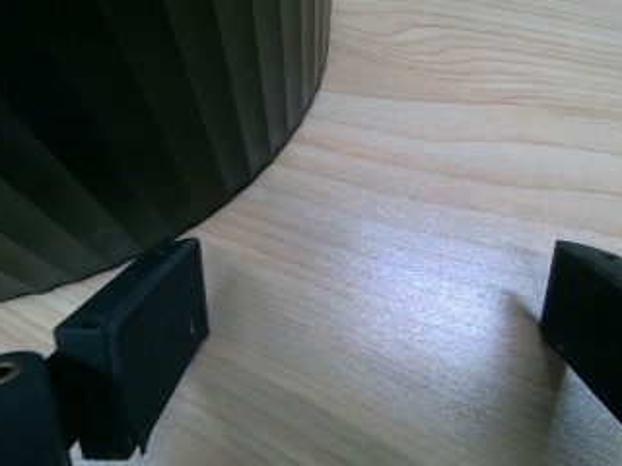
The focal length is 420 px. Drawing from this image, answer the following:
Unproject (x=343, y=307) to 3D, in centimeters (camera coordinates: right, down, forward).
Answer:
(0.8, 1.8, 10.3)

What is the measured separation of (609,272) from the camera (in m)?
0.069

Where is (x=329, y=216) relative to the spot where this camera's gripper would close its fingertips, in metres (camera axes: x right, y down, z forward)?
(-0.011, -0.011, 0.004)

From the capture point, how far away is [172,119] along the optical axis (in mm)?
83

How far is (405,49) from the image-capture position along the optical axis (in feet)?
0.480

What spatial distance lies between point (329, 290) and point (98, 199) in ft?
0.179

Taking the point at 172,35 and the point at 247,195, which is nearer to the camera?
the point at 172,35

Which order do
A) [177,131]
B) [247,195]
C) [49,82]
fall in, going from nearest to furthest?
[49,82], [177,131], [247,195]

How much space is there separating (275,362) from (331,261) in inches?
1.12

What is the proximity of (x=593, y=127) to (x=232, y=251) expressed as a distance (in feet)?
0.380

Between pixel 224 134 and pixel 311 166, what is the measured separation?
33 millimetres

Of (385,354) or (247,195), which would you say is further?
(247,195)

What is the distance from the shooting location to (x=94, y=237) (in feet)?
0.316

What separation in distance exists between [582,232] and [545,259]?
0.015m

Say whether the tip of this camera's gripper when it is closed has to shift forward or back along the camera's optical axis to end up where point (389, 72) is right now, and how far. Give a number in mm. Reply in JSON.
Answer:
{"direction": "forward", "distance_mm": 29}

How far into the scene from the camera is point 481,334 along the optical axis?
0.097 metres

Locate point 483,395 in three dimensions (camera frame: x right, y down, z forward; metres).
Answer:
(0.038, 0.036, 0.091)

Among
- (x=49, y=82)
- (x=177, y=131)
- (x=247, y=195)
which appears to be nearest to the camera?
(x=49, y=82)

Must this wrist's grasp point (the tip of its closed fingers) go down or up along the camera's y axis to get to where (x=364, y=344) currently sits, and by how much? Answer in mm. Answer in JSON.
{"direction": "down", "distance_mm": 20}

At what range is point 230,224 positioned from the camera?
0.116 metres

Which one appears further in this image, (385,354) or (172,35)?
(385,354)

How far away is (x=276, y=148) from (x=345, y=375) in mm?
66

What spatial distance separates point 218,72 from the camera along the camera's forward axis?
3.33 inches

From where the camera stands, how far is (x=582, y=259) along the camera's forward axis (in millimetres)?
74

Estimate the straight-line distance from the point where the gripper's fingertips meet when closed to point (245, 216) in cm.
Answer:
3.6

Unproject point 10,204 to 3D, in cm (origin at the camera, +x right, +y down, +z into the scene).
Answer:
(-5.3, -0.5, 7.8)

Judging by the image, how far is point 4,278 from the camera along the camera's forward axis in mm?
98
